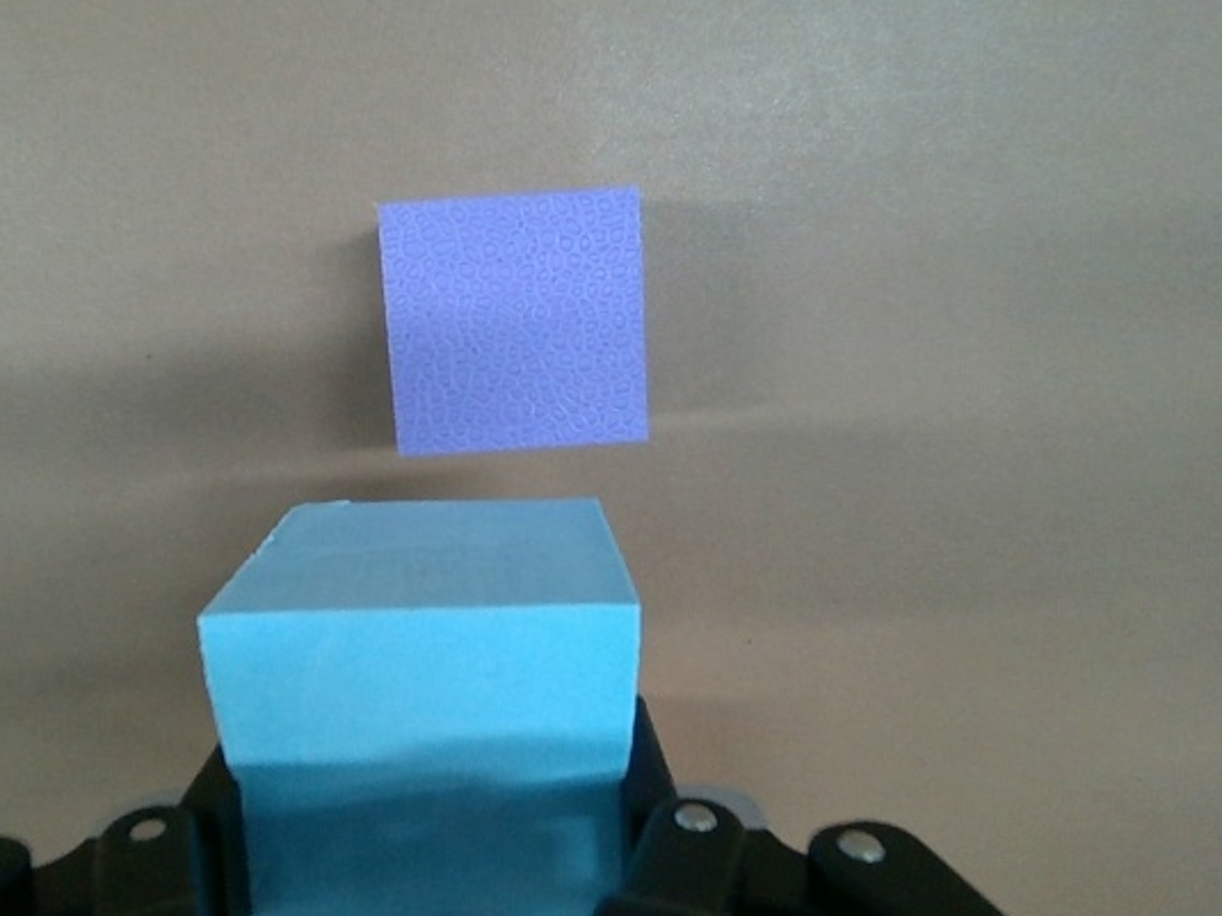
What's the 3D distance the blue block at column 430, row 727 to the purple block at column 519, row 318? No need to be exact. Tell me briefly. Roughly 4 in in a straight line.
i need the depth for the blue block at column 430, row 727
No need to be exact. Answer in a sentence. Its depth is about 5 in.
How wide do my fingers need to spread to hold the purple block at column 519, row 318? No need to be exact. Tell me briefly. Approximately 2 in.
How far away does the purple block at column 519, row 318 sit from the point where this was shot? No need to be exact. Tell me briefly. 8 in.
